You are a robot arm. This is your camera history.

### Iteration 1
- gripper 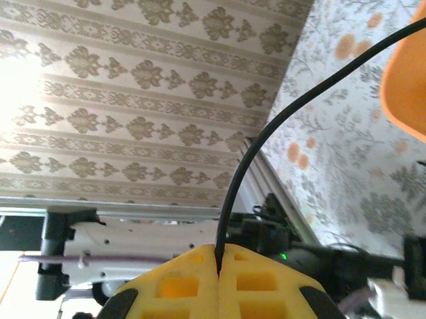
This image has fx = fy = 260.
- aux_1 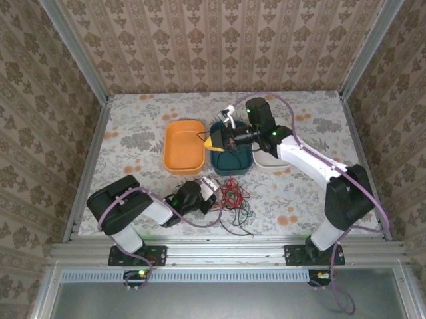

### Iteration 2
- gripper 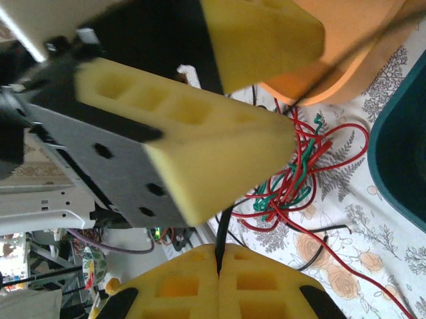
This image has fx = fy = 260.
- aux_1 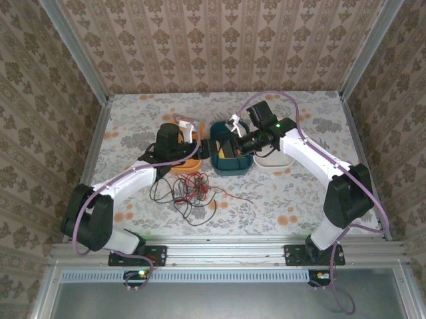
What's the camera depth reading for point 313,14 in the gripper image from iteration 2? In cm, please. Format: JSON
{"answer_cm": 28.4}

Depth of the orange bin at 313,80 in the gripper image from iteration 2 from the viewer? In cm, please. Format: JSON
{"answer_cm": 28.0}

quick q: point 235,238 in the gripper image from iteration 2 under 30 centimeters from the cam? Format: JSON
{"answer": false}

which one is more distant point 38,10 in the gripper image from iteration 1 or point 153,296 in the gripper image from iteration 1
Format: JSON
{"answer": "point 38,10 in the gripper image from iteration 1"}

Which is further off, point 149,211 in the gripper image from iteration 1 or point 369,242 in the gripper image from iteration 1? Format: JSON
{"answer": "point 149,211 in the gripper image from iteration 1"}

